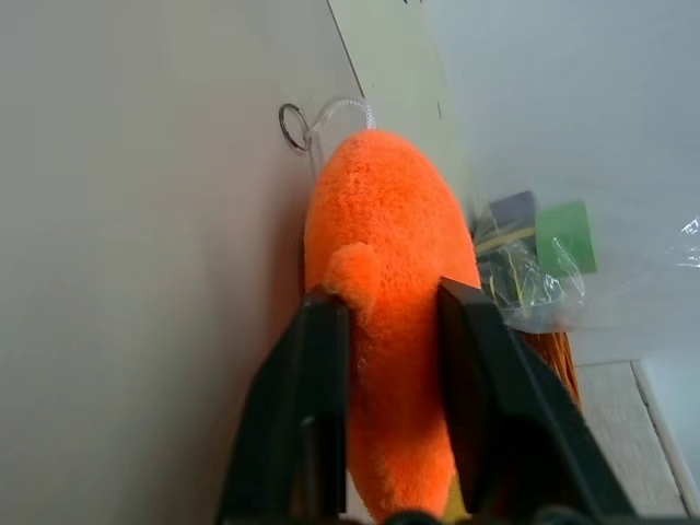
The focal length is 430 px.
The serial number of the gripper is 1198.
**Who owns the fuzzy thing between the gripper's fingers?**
The photo can't show who owns it.

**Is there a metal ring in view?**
Yes, there is a small metal ring on a white cord.

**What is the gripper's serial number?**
1198

**In three-dimensional space, how far apart are point (346, 223) and the spot at (383, 275)? Tell me briefly.**
Close to 1.5 cm.

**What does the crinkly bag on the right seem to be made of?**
Clear plastic.

